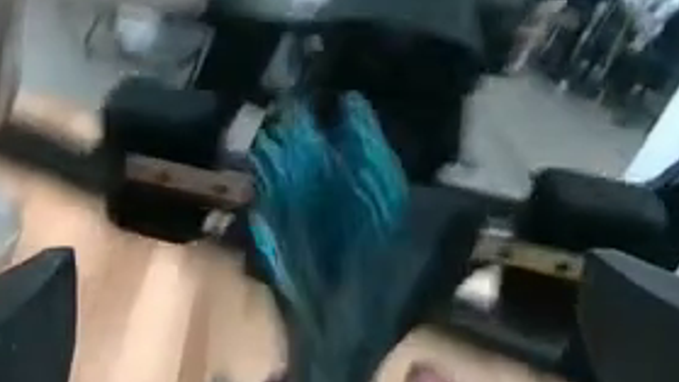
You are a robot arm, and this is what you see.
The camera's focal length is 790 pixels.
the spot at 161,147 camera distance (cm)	26
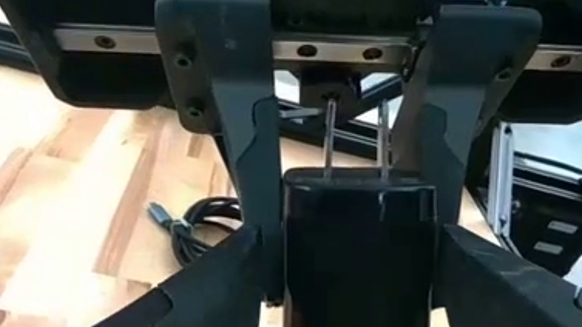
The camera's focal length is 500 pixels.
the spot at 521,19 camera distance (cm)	12
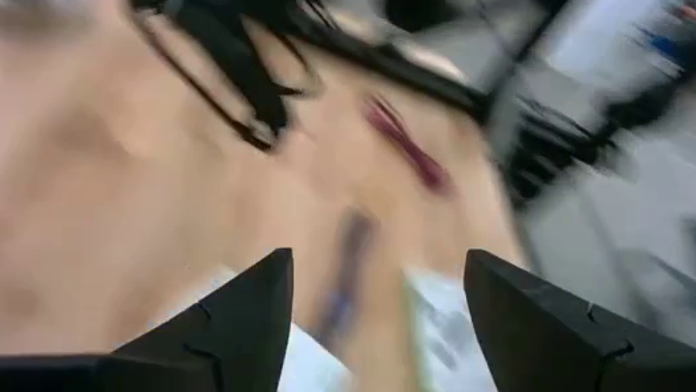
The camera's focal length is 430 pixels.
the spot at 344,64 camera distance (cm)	72
